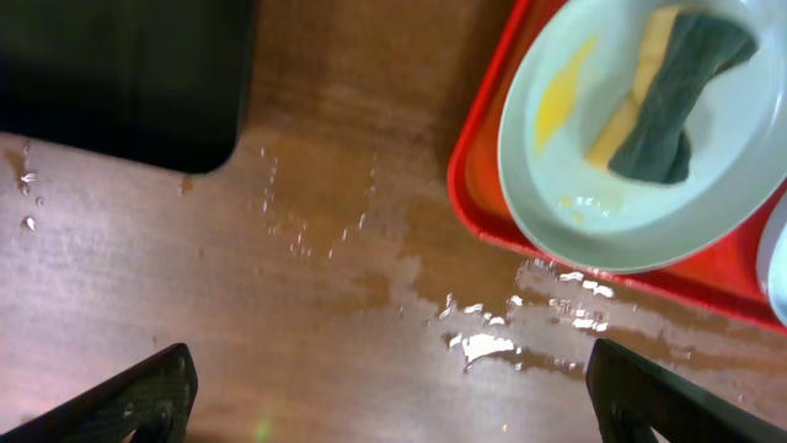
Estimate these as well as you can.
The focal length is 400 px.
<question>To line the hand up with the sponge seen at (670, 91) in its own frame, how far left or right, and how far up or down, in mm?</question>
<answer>Shift 141 millimeters right and 43 millimeters up.</answer>
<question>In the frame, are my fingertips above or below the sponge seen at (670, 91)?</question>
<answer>In the frame, the fingertips are below the sponge seen at (670, 91).</answer>
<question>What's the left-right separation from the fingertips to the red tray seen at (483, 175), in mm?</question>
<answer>That's 58 millimeters right.</answer>
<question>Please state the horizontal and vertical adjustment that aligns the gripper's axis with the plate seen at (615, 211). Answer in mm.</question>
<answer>Shift 151 millimeters right and 40 millimeters down.</answer>
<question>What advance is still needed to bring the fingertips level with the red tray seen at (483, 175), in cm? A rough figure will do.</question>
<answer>Around 17 centimeters forward.</answer>
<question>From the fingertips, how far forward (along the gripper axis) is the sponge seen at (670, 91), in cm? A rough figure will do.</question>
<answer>Around 14 centimeters to go.</answer>
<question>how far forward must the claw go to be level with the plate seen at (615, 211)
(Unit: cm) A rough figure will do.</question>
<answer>That'd be 18 centimeters.</answer>
